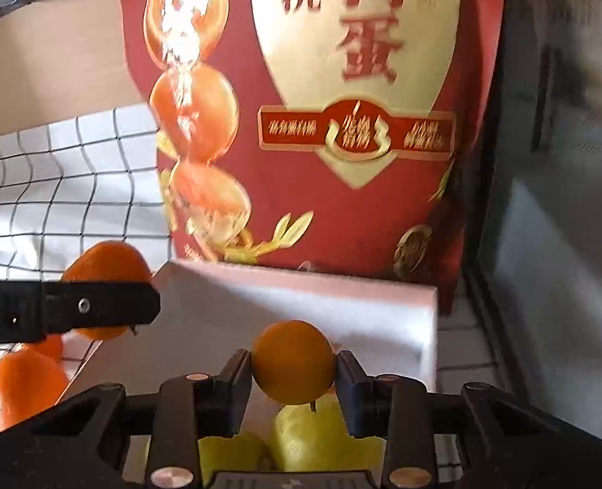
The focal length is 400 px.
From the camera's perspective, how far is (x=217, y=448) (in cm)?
17.8

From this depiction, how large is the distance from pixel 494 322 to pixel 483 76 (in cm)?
17.0

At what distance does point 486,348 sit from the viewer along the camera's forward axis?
0.285 m

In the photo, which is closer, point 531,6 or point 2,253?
point 531,6

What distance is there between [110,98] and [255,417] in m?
0.323

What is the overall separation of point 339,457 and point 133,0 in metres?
0.323

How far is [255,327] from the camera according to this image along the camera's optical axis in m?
0.298

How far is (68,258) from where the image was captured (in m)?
0.371

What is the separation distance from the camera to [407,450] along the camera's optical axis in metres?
0.062

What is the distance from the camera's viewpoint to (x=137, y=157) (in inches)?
15.08

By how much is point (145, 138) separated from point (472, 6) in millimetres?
312

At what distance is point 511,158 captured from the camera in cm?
26.8

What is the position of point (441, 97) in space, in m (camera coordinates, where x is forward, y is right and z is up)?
(0.211, 0.080, 0.085)

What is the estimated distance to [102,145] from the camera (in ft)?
1.237

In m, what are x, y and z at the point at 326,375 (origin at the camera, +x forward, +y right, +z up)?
(0.126, 0.008, -0.042)

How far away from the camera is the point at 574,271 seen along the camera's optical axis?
0.576ft

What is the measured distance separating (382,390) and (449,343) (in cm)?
22.4

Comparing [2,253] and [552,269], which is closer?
[552,269]

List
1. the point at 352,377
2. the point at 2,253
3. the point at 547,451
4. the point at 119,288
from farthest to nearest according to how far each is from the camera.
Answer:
the point at 2,253 > the point at 119,288 > the point at 352,377 > the point at 547,451

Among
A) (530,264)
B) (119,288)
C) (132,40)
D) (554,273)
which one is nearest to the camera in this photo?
(119,288)

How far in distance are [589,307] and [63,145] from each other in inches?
18.80

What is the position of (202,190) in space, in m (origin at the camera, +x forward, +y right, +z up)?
(0.288, -0.072, 0.040)

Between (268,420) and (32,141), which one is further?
(32,141)
